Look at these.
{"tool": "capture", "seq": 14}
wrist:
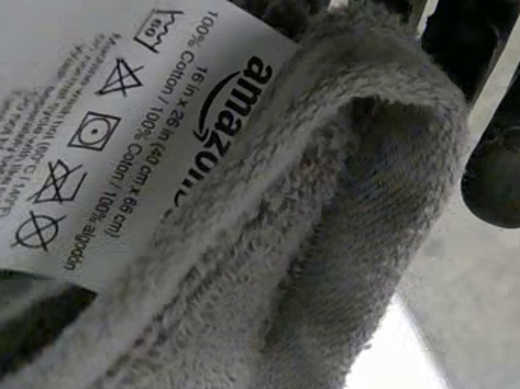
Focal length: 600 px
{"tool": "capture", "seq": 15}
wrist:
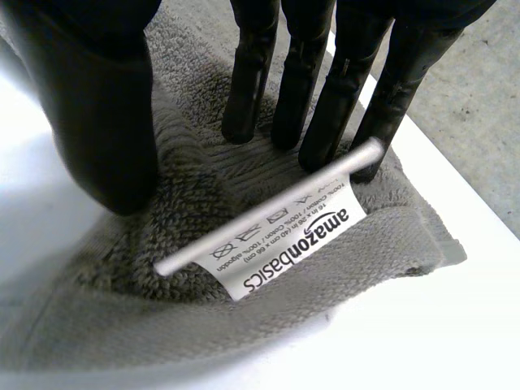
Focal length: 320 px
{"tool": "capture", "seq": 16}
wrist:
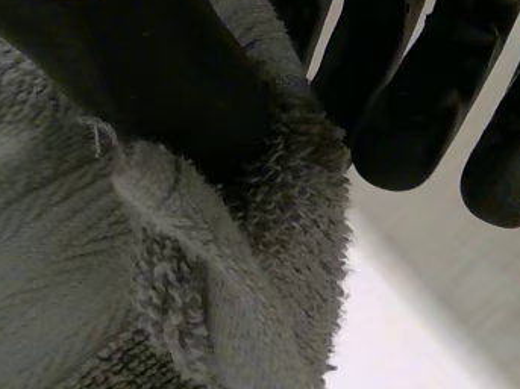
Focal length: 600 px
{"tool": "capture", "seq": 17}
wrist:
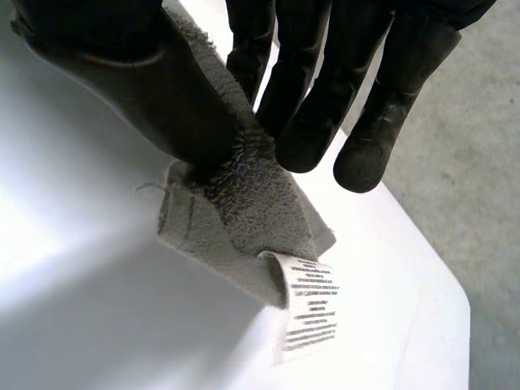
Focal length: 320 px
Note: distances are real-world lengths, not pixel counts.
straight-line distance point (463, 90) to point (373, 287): 40.8 centimeters
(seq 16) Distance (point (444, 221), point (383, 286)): 10.1 centimeters
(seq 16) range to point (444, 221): 63.0 centimeters
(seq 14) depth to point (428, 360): 69.7 centimeters
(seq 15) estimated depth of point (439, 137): 61.4 centimeters
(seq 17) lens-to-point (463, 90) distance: 58.0 centimeters
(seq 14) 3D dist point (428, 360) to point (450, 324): 5.2 centimeters
